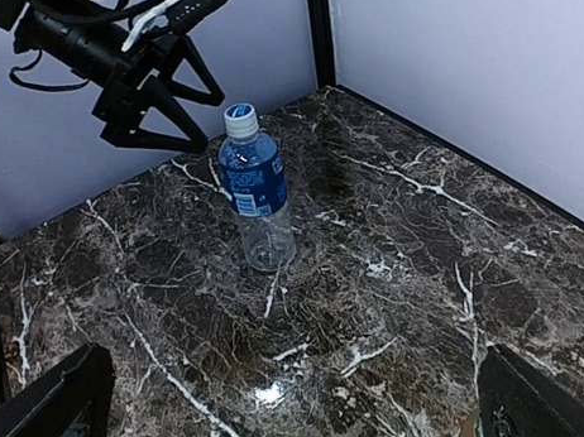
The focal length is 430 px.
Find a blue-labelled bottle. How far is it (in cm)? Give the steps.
Position in the image: (253, 179)
Edges: (229, 192), (285, 182)
Size in pixels = √((285 - 229)² + (192 - 182)²) = 57 px
Physical size ≈ 5.8 cm
Distance from the camera = focal length × physical size / size in pixels = 430 × 5.8 / 57 = 43.8 cm
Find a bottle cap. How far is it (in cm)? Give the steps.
Position in the image: (239, 116)
Edges: (238, 103), (244, 138)
Size in pixels = √((244 - 238)² + (138 - 103)²) = 36 px
Physical size ≈ 3.4 cm
Distance from the camera = focal length × physical size / size in pixels = 430 × 3.4 / 36 = 40.6 cm
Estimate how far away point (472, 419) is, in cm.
21.6
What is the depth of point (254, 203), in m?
0.439
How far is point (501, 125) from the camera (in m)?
0.585
